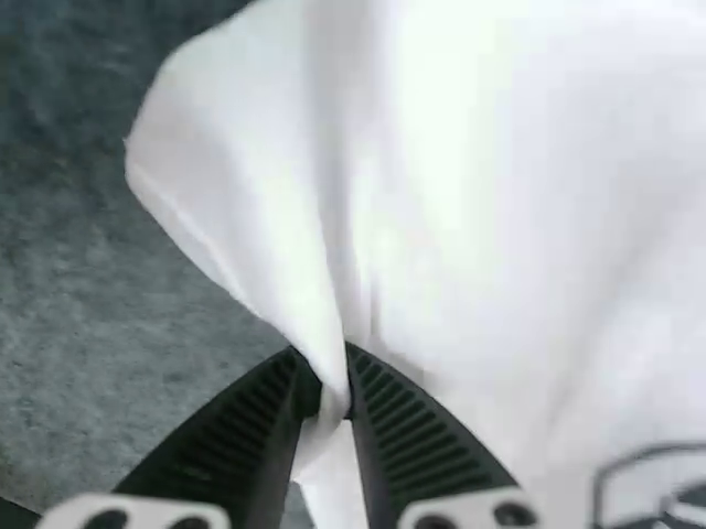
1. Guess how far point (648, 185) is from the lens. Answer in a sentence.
Looking through the camera, point (648, 185) is about 4.5 in away.
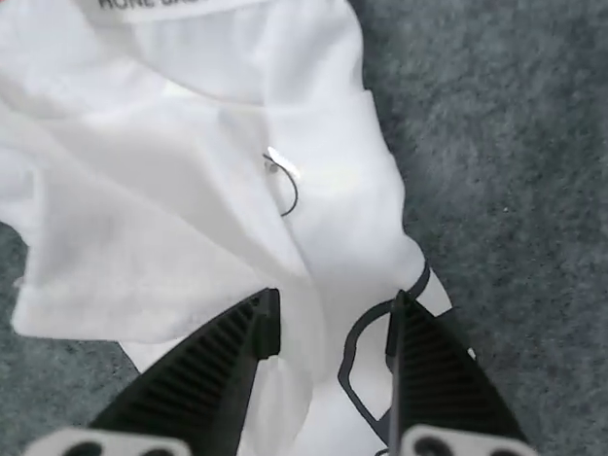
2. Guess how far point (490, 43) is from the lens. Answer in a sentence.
Looking through the camera, point (490, 43) is about 4.9 in away.
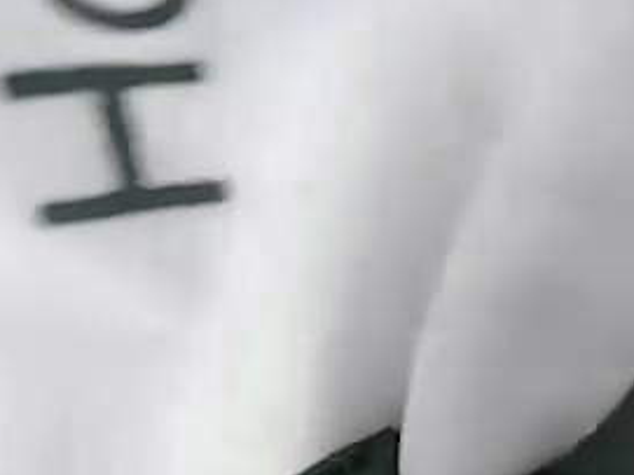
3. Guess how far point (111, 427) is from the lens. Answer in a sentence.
Looking through the camera, point (111, 427) is about 5.3 in away.
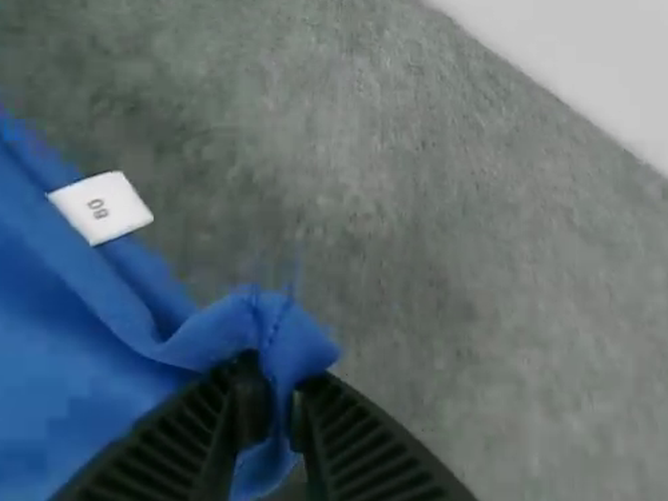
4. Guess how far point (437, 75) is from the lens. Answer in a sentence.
Looking through the camera, point (437, 75) is about 14.2 in away.
